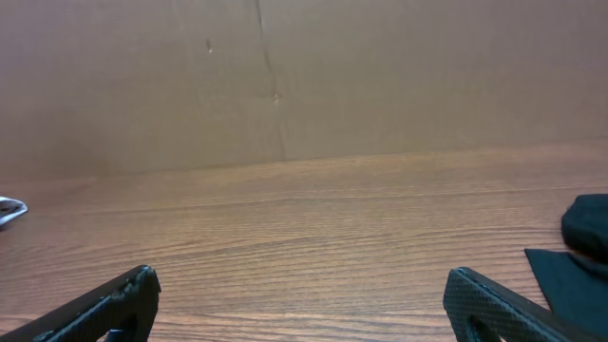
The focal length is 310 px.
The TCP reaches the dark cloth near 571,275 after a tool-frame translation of 0.26 meters right, 0.15 meters down and 0.16 meters forward.
